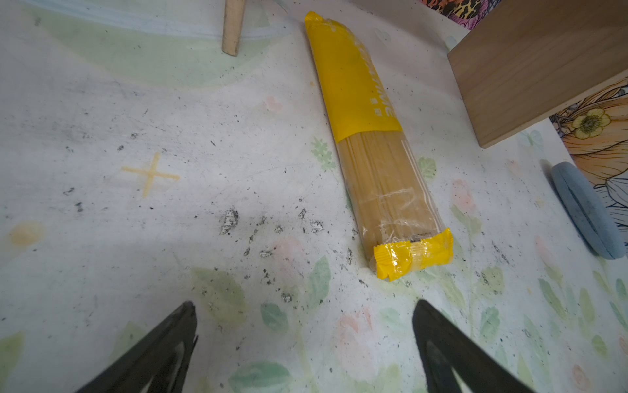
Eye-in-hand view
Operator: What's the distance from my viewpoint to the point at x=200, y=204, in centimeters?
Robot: 15.6 cm.
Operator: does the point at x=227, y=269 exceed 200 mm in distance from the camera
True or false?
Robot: False.
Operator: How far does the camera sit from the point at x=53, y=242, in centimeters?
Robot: 11.9 cm.
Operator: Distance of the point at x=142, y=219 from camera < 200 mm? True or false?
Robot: True.
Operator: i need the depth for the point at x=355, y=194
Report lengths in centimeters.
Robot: 20.2 cm.
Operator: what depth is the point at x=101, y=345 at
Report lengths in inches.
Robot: 4.5 in.
